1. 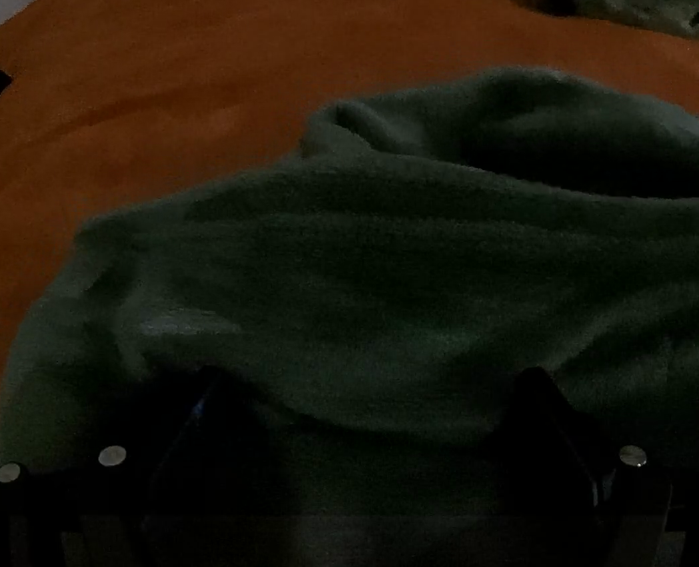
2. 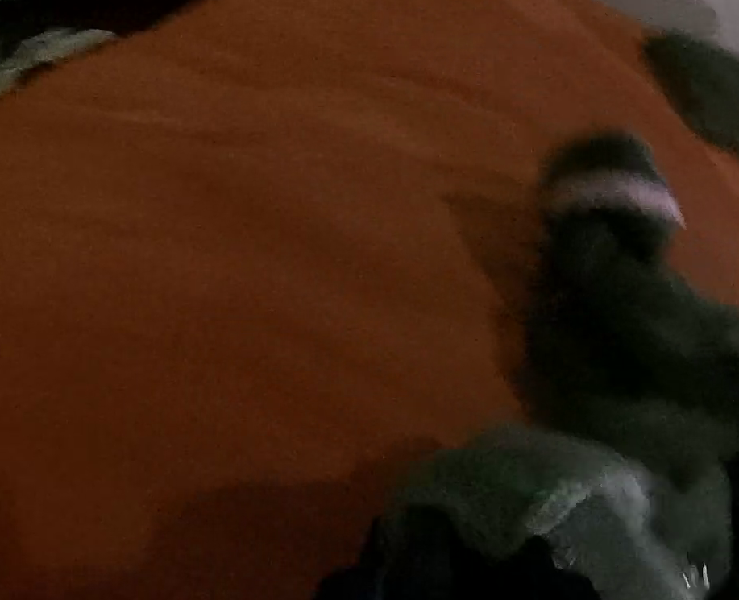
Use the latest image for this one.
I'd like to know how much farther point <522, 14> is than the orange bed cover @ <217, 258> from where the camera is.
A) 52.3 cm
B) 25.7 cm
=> B
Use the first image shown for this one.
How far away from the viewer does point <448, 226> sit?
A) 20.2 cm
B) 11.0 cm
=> B
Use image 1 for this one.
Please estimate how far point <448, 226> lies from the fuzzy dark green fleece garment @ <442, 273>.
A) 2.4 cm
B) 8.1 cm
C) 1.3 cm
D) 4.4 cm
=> C
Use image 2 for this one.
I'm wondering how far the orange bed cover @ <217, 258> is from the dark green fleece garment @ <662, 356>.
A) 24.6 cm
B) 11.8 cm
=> A
